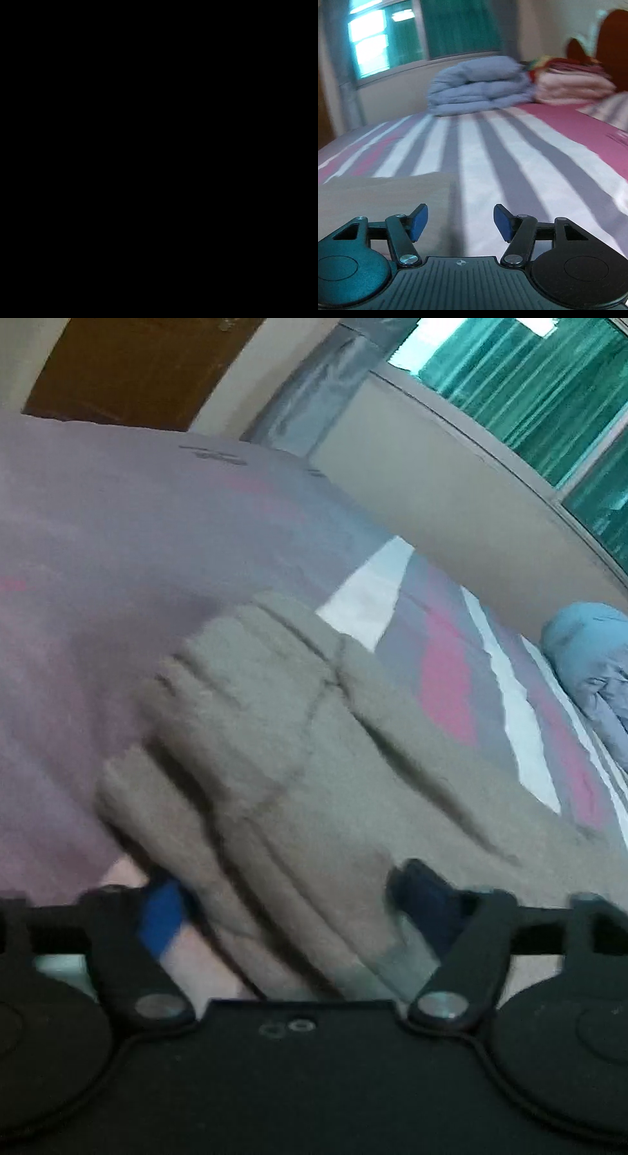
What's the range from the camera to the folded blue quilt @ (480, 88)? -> Around 32.4 in.
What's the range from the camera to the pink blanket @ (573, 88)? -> Around 30.4 in.
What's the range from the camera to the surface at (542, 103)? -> Around 31.5 in.
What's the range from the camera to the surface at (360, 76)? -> Around 58.0 in.
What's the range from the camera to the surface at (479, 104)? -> Around 32.1 in.
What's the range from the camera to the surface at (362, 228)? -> Around 2.6 in.
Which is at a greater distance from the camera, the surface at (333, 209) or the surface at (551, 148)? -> I think the surface at (551, 148).
